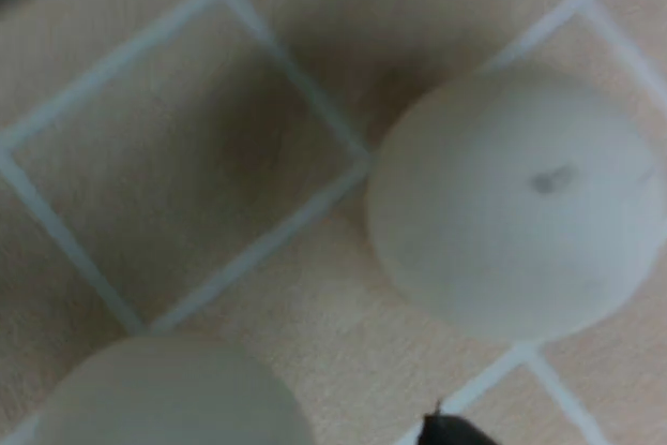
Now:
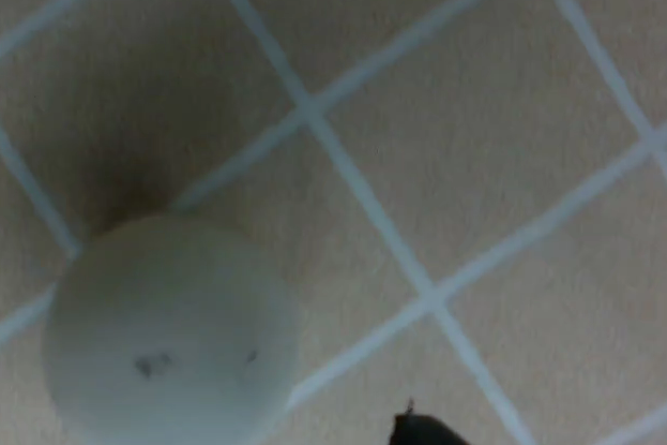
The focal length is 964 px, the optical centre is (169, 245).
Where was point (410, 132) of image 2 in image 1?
out of view
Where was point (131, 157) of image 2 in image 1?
[407, 55]
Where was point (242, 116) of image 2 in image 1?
[515, 10]
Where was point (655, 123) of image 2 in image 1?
out of view
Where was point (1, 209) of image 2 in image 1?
[281, 114]
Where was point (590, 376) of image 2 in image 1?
out of view
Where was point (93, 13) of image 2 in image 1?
out of view
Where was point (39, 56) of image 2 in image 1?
out of view
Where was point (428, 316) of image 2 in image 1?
out of view
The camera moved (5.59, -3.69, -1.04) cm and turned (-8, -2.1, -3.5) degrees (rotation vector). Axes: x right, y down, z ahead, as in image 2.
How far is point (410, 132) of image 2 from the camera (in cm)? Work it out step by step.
Match in image 1: out of view, so can't triangulate
Depth by eye ≈ 17.0 cm
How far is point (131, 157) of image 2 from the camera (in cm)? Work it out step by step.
Match in image 1: (407, 55)
Lens distortion: small
Without the rotation = (407, 55) rotated by (8, 2.1, 3.5) degrees = (471, -75)
Shift in x = 471 - 131 = 340 px
Pixels from centre = 471 - 169 = 302 px
Depth = (focal length * move right - pixels from centre * move ahead) / shift = (964 * 5.59 - 302 * (-1.04)) / 340 = (5388.76 - (-314.08)) / 340 = 5702.84 / 340 = 16.8 cm
